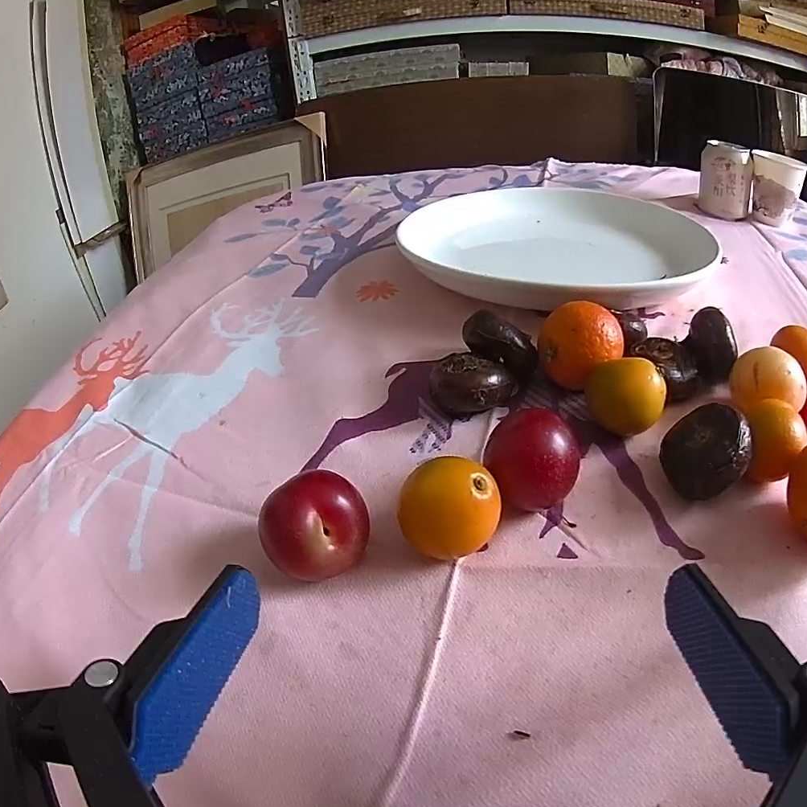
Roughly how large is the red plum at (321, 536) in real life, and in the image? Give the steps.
True span: about 3.8 cm
Endpoints: (286, 480), (343, 572)
Span in pixels = sqrt((343 - 286)^2 + (572 - 480)^2) = 108 px
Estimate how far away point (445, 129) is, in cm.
109.5
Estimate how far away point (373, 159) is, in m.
1.143
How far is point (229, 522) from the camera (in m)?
0.201
